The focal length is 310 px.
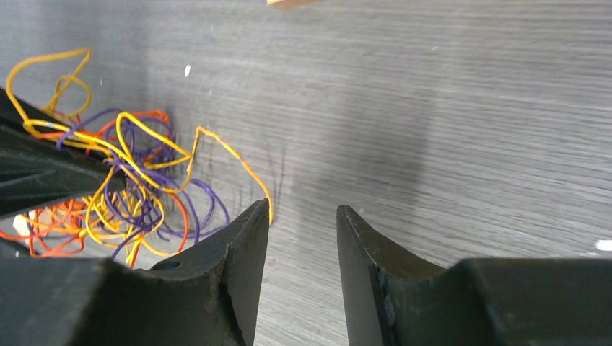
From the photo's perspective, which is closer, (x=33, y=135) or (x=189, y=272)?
(x=189, y=272)

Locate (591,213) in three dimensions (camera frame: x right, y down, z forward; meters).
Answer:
(0.116, 0.016, 0.127)

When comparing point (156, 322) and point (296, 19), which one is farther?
point (296, 19)

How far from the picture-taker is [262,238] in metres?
0.127

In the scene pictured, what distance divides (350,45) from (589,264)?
0.453 feet

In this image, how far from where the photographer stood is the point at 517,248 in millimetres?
140

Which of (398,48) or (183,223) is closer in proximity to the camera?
(398,48)

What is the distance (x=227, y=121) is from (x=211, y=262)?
125 millimetres

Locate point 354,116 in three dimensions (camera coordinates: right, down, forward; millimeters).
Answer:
(24, -29, 157)

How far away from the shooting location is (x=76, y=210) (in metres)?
0.216

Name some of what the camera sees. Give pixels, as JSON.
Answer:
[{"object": "cables", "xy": [129, 187]}]

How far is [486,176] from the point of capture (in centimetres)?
13.9

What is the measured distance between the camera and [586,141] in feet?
0.404

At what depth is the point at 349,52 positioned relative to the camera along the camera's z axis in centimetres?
15.2

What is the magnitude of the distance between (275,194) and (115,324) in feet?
0.486

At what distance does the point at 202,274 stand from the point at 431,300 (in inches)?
1.63

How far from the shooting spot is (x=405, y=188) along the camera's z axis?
6.07 inches

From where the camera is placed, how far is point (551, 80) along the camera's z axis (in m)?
0.124
